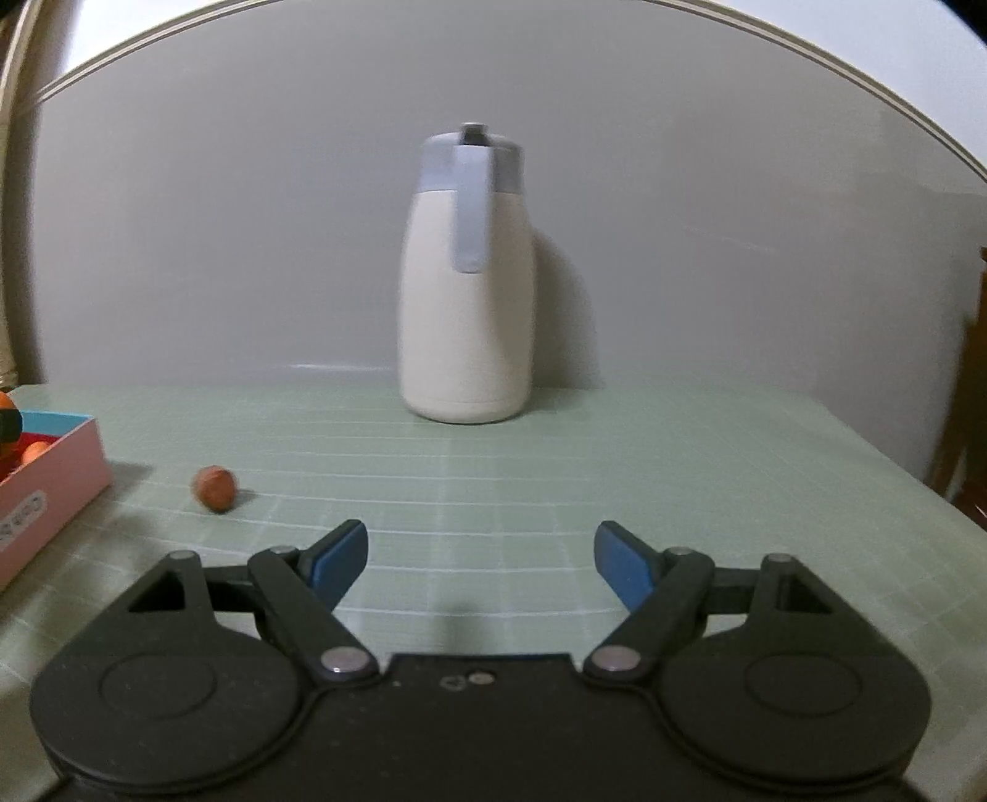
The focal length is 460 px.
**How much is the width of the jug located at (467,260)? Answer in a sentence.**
Edge to edge, the jug located at (467,260) spans 4.8 in.

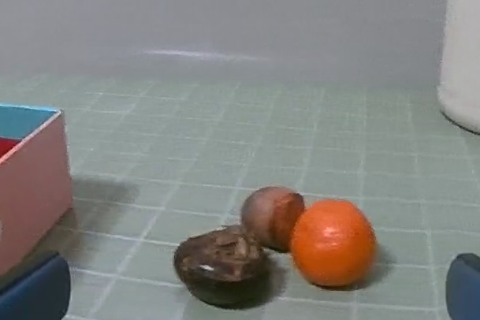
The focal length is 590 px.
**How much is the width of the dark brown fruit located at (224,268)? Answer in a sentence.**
Edge to edge, the dark brown fruit located at (224,268) spans 1.5 in.

